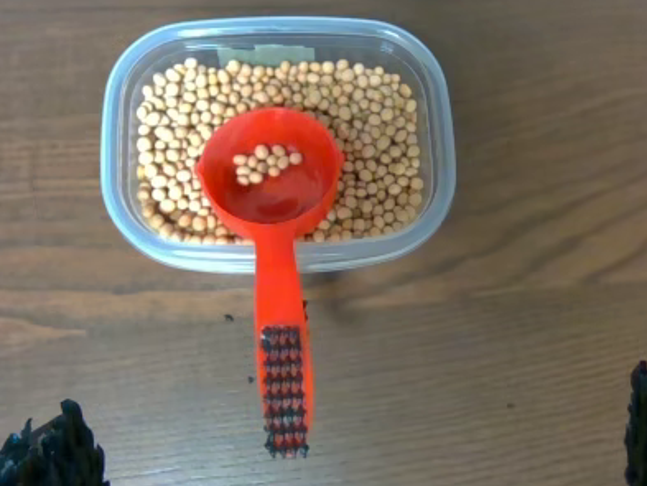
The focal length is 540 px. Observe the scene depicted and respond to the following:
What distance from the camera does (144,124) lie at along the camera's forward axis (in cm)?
25.7

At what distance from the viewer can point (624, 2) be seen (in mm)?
356

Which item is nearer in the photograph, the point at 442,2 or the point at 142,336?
the point at 142,336

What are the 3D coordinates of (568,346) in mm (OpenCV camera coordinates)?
(143, 60, 304)

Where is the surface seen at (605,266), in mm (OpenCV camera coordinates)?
(171, 14, 316)

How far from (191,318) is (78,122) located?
135 millimetres

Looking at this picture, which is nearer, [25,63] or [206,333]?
[206,333]

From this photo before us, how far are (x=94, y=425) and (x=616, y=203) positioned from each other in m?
0.330

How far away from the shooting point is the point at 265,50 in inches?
10.41

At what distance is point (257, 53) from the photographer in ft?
0.872

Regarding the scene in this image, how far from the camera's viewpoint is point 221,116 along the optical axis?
266mm

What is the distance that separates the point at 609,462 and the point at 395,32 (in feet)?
0.856

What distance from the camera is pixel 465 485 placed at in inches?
11.30

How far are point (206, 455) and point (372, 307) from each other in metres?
0.120

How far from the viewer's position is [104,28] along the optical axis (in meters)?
0.332

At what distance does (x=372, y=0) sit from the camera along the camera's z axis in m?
0.344

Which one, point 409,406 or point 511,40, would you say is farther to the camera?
point 511,40

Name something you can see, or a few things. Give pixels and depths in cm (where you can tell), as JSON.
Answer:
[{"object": "clear tub", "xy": [435, 152]}, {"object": "red scoop", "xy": [267, 178], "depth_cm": 26.9}]
